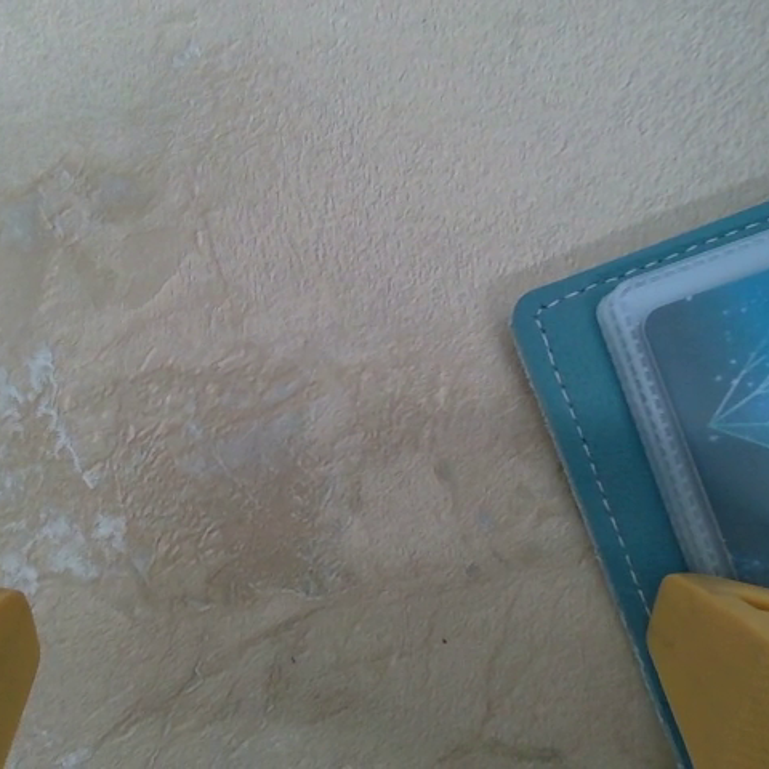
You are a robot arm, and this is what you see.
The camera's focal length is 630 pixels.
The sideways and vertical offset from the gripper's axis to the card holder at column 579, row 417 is 1.5 inches right and 1.0 inches up.
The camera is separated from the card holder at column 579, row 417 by 3.8 inches.
